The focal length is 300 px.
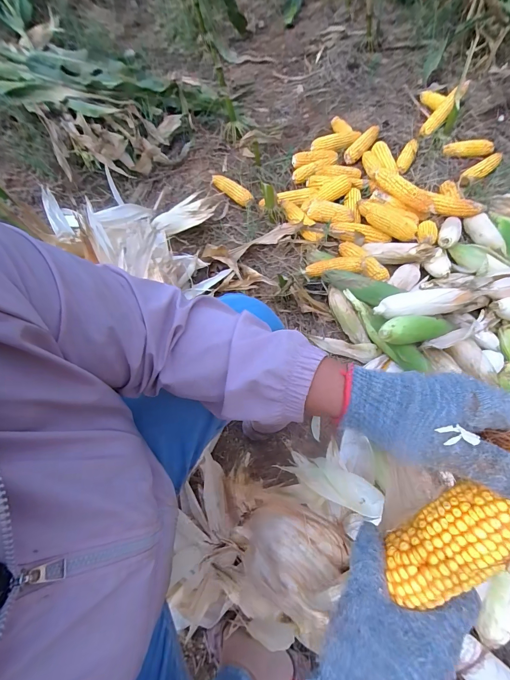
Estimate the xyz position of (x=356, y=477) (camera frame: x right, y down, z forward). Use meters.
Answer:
(0.223, 0.306, 0.616)

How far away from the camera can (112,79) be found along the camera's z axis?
1524 millimetres

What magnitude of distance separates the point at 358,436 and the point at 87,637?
619 millimetres

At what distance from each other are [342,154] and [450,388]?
51.63 inches

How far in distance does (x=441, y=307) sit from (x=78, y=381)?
0.809 metres

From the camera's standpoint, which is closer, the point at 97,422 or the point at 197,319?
the point at 97,422

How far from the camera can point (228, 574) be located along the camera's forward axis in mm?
552

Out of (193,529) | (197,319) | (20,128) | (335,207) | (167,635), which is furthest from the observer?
(20,128)

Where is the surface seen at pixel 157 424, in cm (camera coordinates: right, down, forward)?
(-12.6, 11.5, 39.2)

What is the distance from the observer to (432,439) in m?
0.200

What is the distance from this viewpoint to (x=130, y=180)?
4.250 ft

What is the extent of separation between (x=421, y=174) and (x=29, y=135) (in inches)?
65.42

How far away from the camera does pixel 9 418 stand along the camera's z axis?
0.594 feet

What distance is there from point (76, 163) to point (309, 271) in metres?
1.134

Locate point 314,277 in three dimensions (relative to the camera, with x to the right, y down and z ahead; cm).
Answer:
(18.6, -17.8, 94.3)

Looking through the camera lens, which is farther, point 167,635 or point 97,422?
point 167,635

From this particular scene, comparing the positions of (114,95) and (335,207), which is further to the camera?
(114,95)

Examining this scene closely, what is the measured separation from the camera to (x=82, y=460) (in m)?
0.215

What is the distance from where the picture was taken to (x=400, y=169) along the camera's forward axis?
48.90 inches

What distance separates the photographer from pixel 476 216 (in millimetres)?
1046

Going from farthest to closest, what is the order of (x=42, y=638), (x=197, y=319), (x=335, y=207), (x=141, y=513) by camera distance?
(x=335, y=207) → (x=197, y=319) → (x=141, y=513) → (x=42, y=638)

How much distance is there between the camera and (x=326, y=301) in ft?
3.148

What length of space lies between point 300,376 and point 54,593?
0.214m
